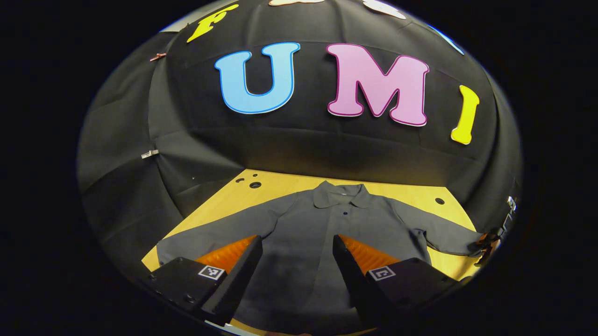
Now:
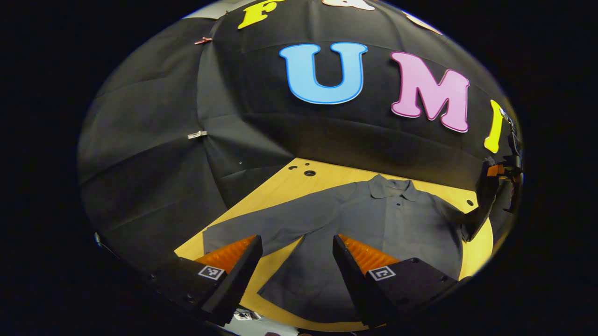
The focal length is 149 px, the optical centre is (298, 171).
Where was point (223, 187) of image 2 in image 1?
[179, 203]
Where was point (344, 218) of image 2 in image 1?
[279, 232]
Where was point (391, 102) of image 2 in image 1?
[327, 102]
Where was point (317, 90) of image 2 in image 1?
[248, 99]
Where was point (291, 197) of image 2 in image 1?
[231, 212]
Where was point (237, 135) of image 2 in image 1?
[186, 151]
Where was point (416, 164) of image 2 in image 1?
[367, 167]
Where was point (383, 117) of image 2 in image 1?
[322, 120]
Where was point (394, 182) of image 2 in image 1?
[343, 187]
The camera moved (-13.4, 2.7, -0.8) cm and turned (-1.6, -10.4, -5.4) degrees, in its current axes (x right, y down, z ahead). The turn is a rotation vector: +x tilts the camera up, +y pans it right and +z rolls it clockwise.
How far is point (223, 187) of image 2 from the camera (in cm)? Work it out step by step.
Match in image 1: (179, 203)
Lens distortion: too large to triangulate
Estimated depth ≈ 74.8 cm
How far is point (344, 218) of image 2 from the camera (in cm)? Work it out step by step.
Match in image 1: (279, 232)
Lens distortion: too large to triangulate
Estimated depth ≈ 40.9 cm
